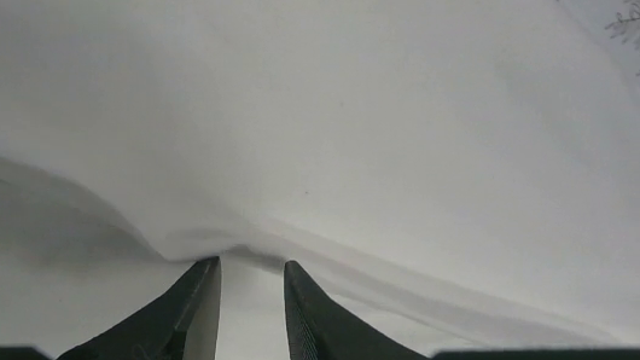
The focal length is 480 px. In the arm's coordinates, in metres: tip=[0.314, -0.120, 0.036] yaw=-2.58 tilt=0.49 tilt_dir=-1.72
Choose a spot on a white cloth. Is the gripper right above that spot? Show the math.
White cloth: pixel (354, 98)
Spot straight below the gripper: (232, 241)
Error right in the image ~ 0.041 m
Error up in the image ~ 0.046 m
Image right, in the arm's axes = (cos(yaw), sin(yaw)) = (cos(-2.58), sin(-2.58)) = (-0.846, -0.533)
Image up, in the arm's axes = (-sin(yaw), cos(yaw)) = (0.533, -0.846)
Move = error right * image right + error up * image up = 0.041 * (-0.846, -0.533) + 0.046 * (0.533, -0.846) = (-0.010, -0.061) m
New position = tip + move = (0.314, -0.120) + (-0.010, -0.061) = (0.304, -0.181) m
Length of the move = sqrt((-0.010)**2 + (-0.061)**2) = 0.062 m
Lined up (within 0.02 m)? 0.062 >= 0.02, so no
